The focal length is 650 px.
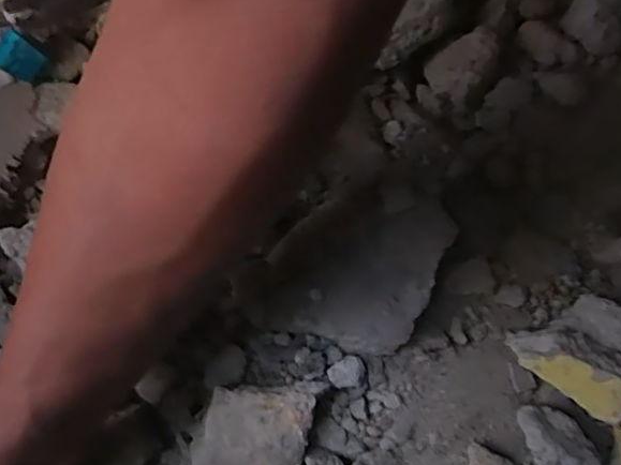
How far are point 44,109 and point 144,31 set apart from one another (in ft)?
0.61

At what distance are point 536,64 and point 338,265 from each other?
18.2 cm

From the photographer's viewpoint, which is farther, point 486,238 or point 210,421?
point 486,238

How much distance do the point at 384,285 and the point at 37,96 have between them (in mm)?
211

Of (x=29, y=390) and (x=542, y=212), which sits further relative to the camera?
(x=542, y=212)

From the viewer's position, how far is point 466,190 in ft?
1.21

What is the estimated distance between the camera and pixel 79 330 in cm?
22.9

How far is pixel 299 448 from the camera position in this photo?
313 mm

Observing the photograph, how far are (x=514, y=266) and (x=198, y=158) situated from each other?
0.22 meters

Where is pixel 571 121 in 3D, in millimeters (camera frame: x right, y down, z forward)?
(149, -63, 378)

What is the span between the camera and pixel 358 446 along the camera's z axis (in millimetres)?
329

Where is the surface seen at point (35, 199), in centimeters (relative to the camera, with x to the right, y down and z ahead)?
(-15.2, -1.8, 35.4)

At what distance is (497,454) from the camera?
32.1cm

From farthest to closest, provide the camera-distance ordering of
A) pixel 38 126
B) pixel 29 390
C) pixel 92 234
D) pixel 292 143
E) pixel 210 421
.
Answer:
pixel 38 126, pixel 210 421, pixel 29 390, pixel 92 234, pixel 292 143

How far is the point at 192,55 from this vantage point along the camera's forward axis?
0.18 m

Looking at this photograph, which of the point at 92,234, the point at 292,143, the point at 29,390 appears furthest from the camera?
the point at 29,390

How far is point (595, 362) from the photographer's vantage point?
0.31m

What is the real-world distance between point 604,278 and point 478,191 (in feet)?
0.27

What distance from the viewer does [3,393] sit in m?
0.25

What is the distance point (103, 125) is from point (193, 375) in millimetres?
186

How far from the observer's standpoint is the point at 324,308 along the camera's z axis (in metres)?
0.33

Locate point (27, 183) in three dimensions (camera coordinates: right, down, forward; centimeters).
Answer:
(-15.4, -2.7, 35.0)

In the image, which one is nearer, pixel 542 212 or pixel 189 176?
pixel 189 176
